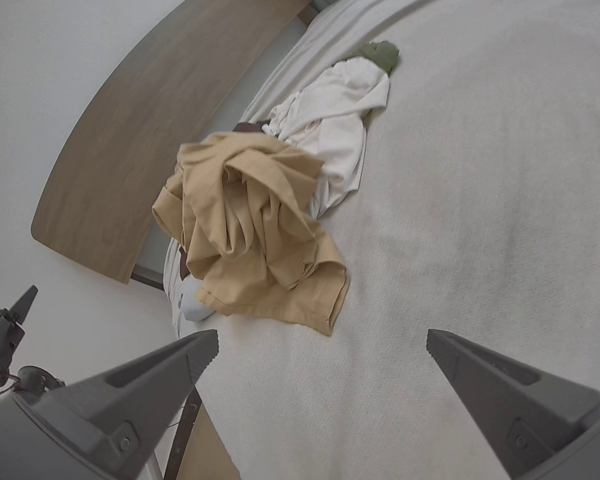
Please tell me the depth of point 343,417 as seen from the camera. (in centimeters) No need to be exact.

15 cm

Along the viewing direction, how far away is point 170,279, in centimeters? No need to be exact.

64 cm

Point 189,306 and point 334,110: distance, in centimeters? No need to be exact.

35 cm

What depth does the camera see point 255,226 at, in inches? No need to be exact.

8 in

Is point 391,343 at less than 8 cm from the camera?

nope

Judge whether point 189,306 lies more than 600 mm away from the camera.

nope

